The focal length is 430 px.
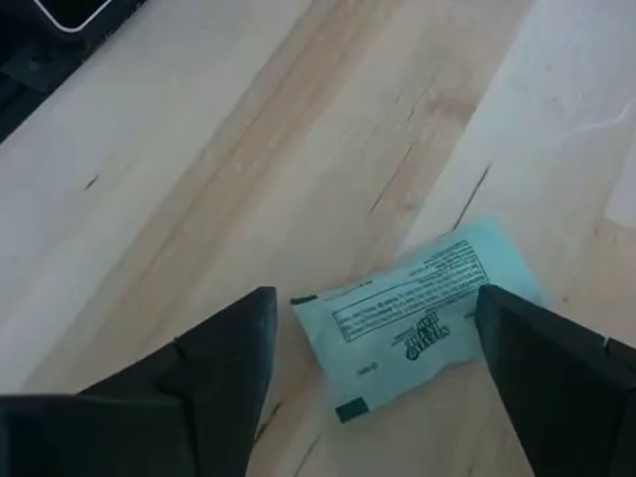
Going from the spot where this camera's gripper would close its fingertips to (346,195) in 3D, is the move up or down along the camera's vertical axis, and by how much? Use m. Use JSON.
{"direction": "up", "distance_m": 0.031}

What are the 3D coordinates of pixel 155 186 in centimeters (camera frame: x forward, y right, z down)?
(13.9, -5.1, -1.6)

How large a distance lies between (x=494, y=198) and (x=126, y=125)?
4.83 inches

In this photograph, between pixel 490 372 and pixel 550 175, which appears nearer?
pixel 490 372

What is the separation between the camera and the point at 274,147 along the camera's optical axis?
0.14m

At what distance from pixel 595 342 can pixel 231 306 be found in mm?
70

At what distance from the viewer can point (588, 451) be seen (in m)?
0.06

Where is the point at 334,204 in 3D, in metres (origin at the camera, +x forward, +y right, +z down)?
(0.127, 0.005, -0.010)

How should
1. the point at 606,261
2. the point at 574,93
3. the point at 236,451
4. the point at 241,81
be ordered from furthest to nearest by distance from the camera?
1. the point at 241,81
2. the point at 574,93
3. the point at 606,261
4. the point at 236,451

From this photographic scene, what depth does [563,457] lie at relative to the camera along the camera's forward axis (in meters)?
0.07

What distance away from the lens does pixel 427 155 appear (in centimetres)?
12.9

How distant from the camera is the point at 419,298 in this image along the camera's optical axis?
0.364 feet

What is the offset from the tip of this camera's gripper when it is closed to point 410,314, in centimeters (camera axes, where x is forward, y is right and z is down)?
(0.2, 0.6, 0.2)

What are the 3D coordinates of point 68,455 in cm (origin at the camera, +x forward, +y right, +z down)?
(3.9, -2.2, 1.9)

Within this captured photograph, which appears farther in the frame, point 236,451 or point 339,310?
point 339,310

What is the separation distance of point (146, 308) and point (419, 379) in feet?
0.25

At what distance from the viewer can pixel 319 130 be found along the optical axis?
0.14 metres

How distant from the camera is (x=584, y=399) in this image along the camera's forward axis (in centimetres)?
6.5

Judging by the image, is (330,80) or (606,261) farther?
(330,80)

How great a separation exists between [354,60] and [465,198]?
6.4 cm

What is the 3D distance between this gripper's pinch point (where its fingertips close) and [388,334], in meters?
0.007

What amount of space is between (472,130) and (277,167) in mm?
62

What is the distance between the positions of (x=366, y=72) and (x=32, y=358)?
13.2 centimetres

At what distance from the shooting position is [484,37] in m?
0.14

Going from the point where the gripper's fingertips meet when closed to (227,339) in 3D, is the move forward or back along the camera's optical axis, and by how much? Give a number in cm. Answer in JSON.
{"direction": "back", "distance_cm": 3.1}

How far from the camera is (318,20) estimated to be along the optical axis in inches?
6.27

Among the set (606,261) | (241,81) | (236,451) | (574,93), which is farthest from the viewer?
(241,81)
